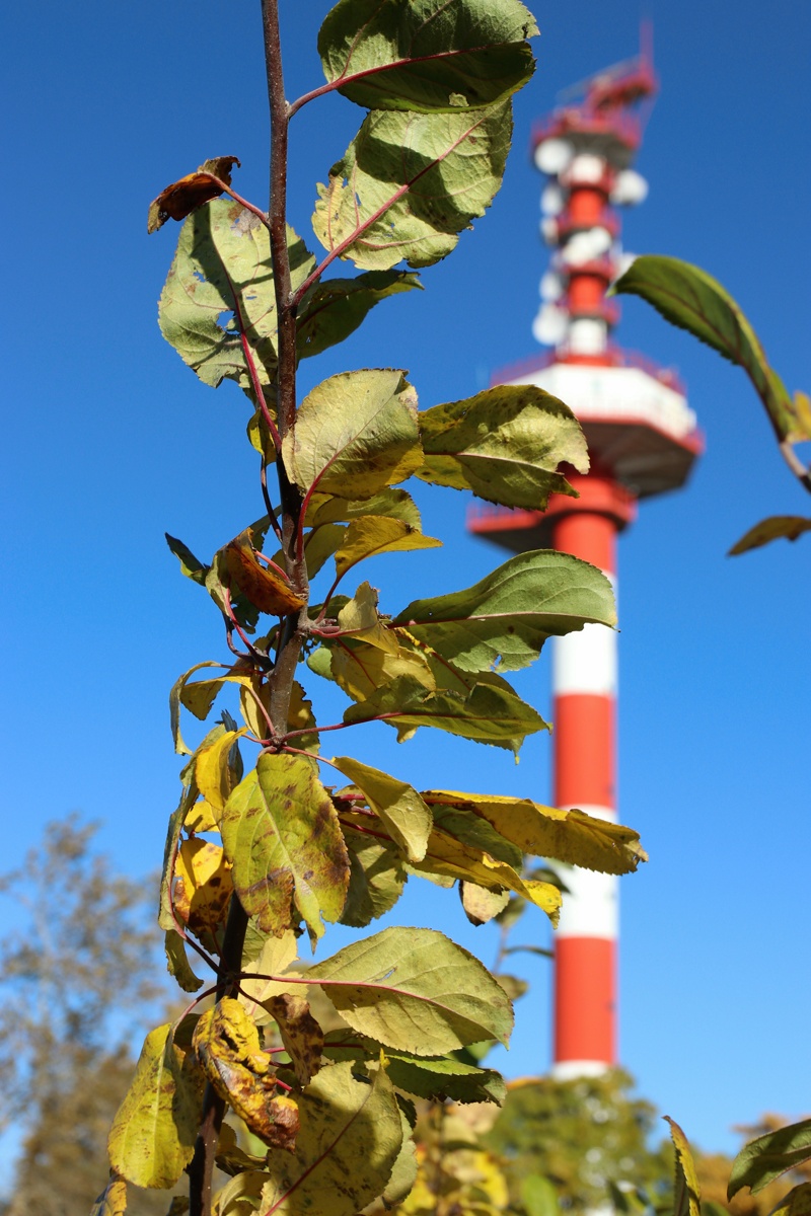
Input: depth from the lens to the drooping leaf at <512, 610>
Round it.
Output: 60 centimeters
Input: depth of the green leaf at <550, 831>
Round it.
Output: 59 centimeters
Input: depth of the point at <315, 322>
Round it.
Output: 64 centimeters
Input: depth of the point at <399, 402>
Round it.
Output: 57 centimeters
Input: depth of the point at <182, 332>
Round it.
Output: 64 centimeters
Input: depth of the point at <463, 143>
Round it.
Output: 61 centimeters
